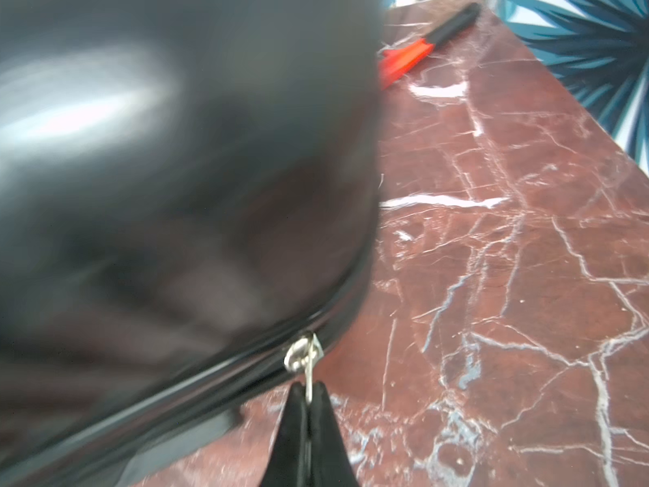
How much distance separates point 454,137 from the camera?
0.303m

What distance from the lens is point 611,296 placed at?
8.82 inches

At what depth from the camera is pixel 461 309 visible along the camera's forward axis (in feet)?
0.737

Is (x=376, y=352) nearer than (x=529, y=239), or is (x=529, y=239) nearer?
(x=376, y=352)

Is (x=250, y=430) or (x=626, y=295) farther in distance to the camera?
(x=626, y=295)

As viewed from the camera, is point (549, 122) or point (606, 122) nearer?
point (549, 122)

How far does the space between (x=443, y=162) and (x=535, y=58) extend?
0.657 ft

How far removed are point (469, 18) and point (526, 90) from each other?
0.136 metres

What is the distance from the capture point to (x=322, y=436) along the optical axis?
0.070 meters

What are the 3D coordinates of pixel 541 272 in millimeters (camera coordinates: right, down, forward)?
(175, 22, 235)

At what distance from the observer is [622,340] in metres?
0.210

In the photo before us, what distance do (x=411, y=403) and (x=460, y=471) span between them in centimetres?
4.3

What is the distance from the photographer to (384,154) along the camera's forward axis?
299 mm

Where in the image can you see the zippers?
(300,352)

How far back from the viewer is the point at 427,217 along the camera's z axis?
0.860ft

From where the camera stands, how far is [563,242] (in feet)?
0.803

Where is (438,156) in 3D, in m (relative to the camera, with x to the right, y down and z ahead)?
(0.118, -0.085, 0.293)

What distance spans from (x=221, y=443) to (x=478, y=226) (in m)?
0.265
